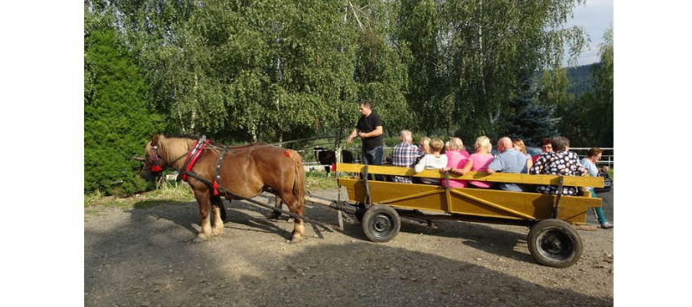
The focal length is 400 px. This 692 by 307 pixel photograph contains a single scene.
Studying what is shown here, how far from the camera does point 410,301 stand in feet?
12.1

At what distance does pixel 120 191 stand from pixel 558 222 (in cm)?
860

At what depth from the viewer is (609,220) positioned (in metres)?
7.00

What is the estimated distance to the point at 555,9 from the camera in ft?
50.5

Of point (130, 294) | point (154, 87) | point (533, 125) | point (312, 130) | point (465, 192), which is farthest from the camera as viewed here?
point (533, 125)

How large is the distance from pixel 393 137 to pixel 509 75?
657 centimetres

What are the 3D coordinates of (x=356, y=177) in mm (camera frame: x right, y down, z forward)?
(151, 344, 5658)

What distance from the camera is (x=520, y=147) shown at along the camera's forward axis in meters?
6.97

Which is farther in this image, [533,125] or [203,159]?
[533,125]

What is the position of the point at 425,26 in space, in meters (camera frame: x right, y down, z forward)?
(3.16, -5.07, 15.84)

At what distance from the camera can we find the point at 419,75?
1623 cm

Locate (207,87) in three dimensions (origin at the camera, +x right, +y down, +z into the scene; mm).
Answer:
(-3633, -1722, 10503)

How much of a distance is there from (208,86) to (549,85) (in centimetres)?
1994

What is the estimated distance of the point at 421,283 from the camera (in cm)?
409

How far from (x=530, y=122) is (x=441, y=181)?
14502 millimetres

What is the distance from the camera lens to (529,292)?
12.6ft

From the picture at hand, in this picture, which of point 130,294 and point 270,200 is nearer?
point 130,294

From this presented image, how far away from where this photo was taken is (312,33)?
1105 centimetres

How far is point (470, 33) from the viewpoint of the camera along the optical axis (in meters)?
15.8

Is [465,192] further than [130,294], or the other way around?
[465,192]

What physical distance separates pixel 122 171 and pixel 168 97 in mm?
2267

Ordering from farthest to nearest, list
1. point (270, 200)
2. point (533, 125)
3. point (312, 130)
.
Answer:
point (533, 125), point (312, 130), point (270, 200)

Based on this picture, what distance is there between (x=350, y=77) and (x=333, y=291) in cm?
919
